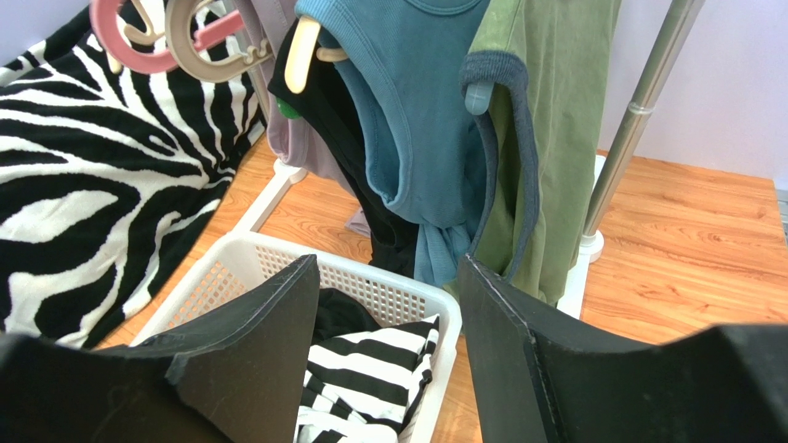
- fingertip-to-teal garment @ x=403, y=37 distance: 8.7 in.
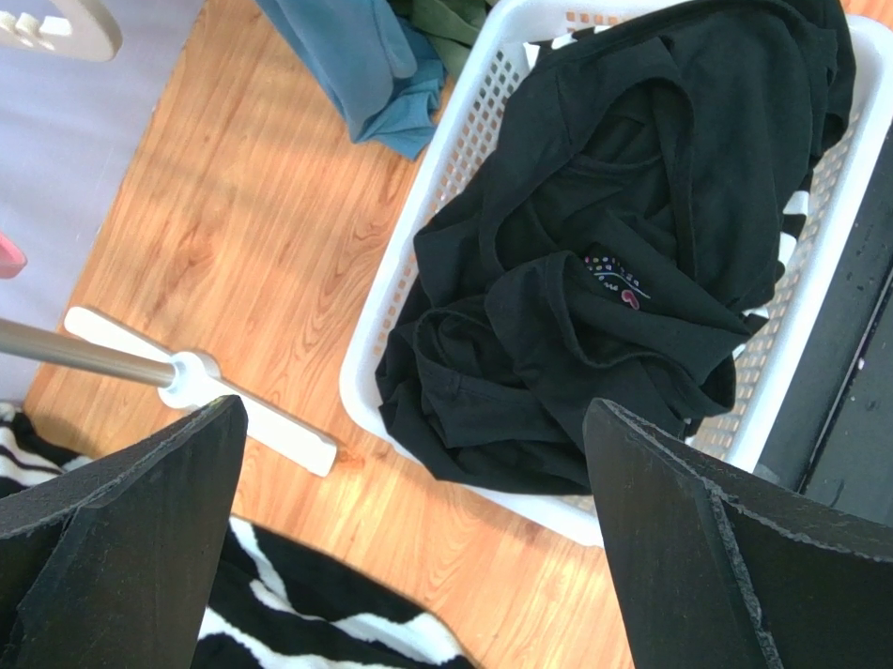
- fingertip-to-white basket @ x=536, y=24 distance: 16.0 in.
